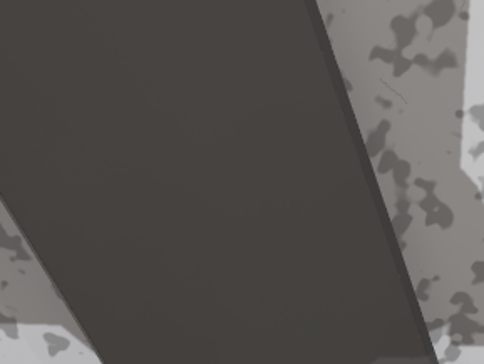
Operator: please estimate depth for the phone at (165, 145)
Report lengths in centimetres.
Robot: The phone at (165, 145) sits about 13.6 centimetres away.
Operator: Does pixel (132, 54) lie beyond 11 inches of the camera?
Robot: no
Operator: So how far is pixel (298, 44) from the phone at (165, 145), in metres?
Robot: It comes to 0.031 metres.
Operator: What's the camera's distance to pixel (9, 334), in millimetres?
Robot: Close to 163 millimetres.
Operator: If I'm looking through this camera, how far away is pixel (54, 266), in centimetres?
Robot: Depth: 14.7 centimetres.
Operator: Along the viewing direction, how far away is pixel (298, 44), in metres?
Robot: About 0.128 metres from the camera.
